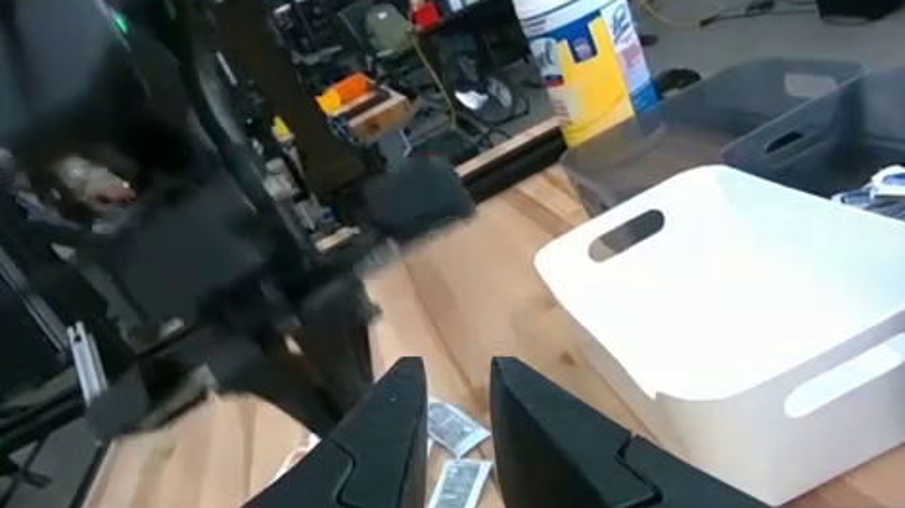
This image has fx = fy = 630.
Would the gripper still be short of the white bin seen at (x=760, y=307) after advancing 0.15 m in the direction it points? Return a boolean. True
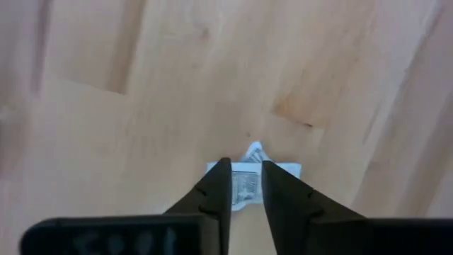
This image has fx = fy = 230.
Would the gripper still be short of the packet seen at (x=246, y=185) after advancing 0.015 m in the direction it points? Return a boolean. True
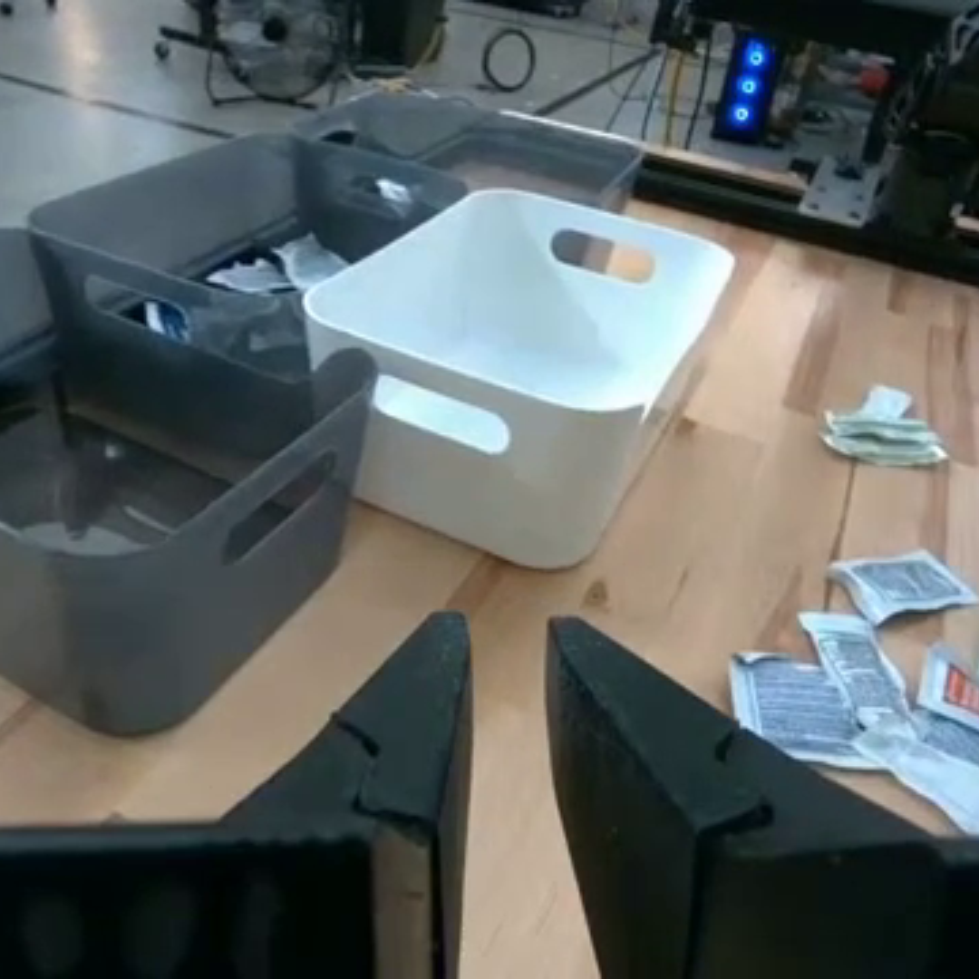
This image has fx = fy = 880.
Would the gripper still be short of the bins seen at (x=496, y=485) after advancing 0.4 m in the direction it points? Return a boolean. False
